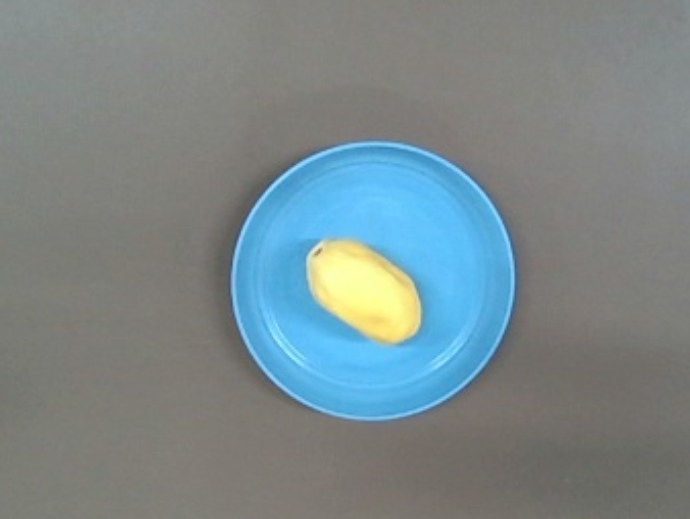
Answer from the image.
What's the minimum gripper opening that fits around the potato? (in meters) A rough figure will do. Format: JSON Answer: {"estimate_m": 0.05}
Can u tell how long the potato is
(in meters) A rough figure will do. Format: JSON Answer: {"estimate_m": 0.09}
